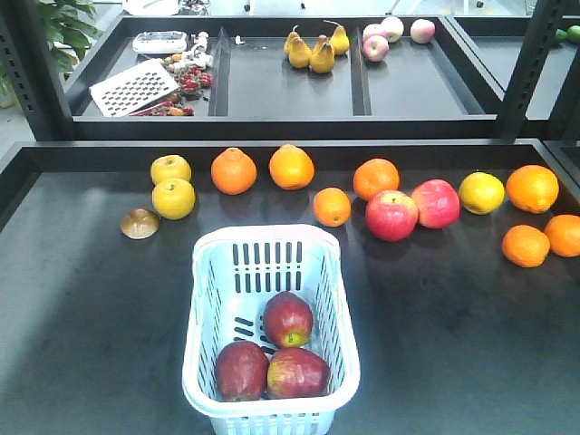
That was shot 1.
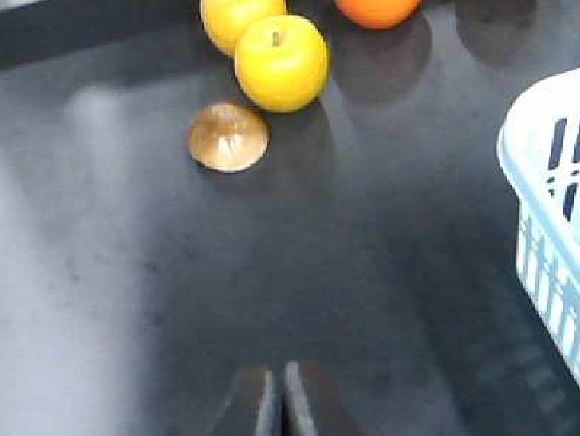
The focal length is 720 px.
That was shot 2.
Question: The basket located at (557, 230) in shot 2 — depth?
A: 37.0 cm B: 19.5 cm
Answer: A: 37.0 cm

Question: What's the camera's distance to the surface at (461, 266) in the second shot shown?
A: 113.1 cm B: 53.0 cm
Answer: B: 53.0 cm

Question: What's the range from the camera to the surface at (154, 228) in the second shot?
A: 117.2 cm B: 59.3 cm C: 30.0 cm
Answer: B: 59.3 cm

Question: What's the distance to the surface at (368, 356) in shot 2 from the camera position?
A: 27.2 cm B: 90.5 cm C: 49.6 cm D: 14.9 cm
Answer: C: 49.6 cm

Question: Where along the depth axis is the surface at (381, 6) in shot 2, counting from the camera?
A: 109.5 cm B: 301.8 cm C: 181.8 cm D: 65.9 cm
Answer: D: 65.9 cm

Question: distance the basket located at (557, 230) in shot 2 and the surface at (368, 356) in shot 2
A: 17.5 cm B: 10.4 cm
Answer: A: 17.5 cm

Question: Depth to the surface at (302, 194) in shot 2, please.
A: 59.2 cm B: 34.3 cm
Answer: A: 59.2 cm

